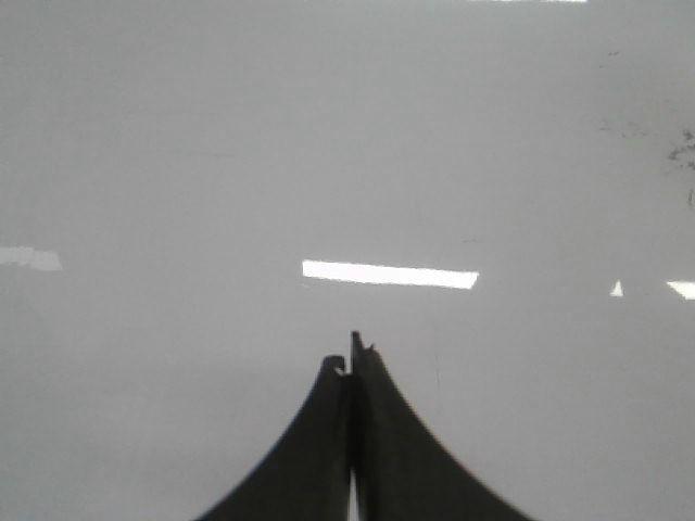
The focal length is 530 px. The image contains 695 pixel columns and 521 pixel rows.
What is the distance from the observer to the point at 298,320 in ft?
1.203

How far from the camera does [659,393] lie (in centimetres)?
36.3

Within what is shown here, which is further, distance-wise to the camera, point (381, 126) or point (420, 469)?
point (381, 126)

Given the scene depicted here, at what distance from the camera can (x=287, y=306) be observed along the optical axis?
36.8 centimetres

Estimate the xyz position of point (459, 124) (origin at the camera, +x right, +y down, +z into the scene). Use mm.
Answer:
(83, -89, 385)

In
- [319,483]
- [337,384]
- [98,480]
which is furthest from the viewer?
[98,480]

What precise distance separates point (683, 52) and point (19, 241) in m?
0.493

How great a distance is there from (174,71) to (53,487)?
296 millimetres

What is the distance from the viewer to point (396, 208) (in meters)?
0.377

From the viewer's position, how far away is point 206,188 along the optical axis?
0.379 meters

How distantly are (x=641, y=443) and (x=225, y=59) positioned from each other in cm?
39.1

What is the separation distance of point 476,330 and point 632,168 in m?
0.161

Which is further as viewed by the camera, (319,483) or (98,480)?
(98,480)

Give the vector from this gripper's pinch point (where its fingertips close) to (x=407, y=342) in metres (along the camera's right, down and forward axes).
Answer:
(0.040, 0.032, 0.248)

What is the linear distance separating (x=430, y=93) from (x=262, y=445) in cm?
27.1

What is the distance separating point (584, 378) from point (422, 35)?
26.6 cm

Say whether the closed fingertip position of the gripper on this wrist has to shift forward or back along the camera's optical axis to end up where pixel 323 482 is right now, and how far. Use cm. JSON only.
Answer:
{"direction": "back", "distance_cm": 4.8}

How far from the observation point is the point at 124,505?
1.154 ft

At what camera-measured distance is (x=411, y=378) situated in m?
0.362

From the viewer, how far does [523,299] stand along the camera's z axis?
0.369 m

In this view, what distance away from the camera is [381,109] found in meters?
0.386

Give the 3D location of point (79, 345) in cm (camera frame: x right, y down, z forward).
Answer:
(-17.9, 6.6, 36.5)

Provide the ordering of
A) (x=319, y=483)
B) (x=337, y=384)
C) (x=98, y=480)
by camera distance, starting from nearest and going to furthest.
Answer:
(x=319, y=483) → (x=337, y=384) → (x=98, y=480)

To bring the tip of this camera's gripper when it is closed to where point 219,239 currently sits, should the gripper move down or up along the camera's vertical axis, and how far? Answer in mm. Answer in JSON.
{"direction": "up", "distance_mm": 38}

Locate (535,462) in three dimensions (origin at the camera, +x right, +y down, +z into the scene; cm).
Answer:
(12.6, 14.2, 35.6)

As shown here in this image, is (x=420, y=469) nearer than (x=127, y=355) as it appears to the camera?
Yes

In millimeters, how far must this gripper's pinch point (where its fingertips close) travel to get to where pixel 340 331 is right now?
250
